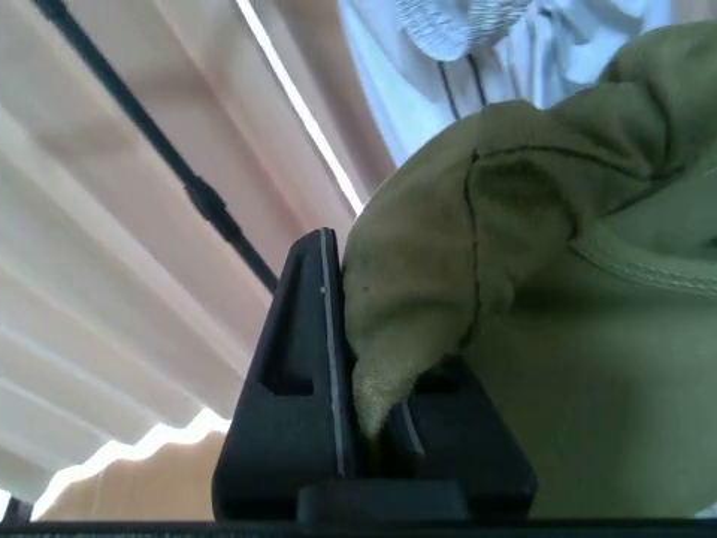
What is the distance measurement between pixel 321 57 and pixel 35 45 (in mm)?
408

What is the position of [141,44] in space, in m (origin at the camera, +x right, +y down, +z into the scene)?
(-0.315, -0.326, 0.662)

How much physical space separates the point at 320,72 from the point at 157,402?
95.9cm

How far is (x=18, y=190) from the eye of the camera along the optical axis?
0.741 meters

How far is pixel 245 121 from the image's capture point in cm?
78.4

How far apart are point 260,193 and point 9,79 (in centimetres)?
42.4

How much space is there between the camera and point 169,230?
2.937 feet

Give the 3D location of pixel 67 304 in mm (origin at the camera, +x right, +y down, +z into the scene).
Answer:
(-601, 72, 932)

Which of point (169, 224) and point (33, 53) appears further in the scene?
point (169, 224)

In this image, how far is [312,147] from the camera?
0.838 meters

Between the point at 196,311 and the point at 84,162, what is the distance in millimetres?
419

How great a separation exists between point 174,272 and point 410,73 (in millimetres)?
617

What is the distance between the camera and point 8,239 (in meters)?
0.793

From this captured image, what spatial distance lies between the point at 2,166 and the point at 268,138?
43.2 cm

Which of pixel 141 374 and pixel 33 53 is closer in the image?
pixel 33 53

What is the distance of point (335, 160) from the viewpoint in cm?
85.8

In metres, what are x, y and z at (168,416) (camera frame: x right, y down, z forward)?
(-0.535, 0.412, 1.293)

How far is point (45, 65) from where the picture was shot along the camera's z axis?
63.4 centimetres

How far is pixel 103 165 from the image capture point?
30.23 inches

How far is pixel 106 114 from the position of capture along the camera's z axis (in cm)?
71.7

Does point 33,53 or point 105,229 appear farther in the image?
point 105,229
